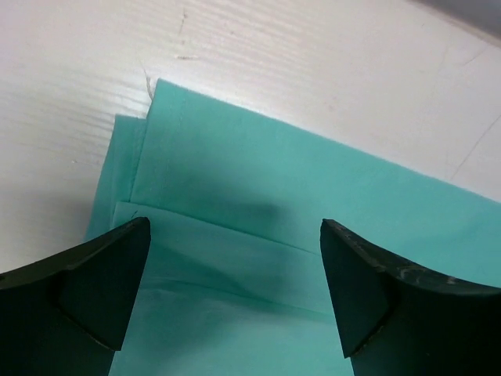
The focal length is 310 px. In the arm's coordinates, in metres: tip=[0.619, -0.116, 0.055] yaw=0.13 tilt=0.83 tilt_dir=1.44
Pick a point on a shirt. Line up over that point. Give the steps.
Shirt: pixel (258, 197)
Where the gripper would land: (219, 214)
Gap right in the picture ≈ 0.023 m
Gap up in the picture ≈ 0.009 m
Picture right, in the arm's axes = (cos(yaw), sin(yaw)) = (cos(0.13), sin(0.13)) = (0.992, 0.130)
Picture up, in the arm's axes = (-sin(yaw), cos(yaw)) = (-0.130, 0.992)
Move = gap right × picture right + gap up × picture up = 0.023 × (0.992, 0.130) + 0.009 × (-0.130, 0.992) = (0.022, 0.012) m
New position = tip + move = (0.619, -0.116) + (0.022, 0.012) = (0.641, -0.104) m
Distance to move = √(0.022² + 0.012²) = 0.025 m
Lined up to begin with (within 0.02 m)? 0.025 ≥ 0.02, so no
